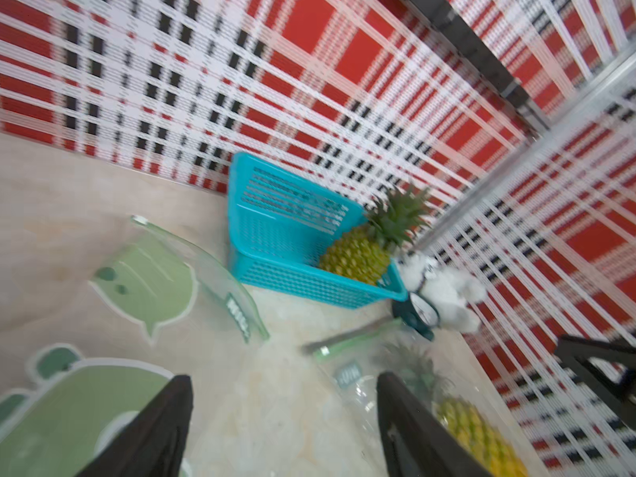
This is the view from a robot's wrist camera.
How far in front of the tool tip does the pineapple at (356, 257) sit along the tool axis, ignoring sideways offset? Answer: 345mm.
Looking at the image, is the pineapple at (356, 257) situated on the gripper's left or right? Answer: Right.
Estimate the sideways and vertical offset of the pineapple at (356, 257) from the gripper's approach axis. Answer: Right by 131mm, down by 158mm.
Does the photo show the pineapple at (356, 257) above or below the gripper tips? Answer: Above.
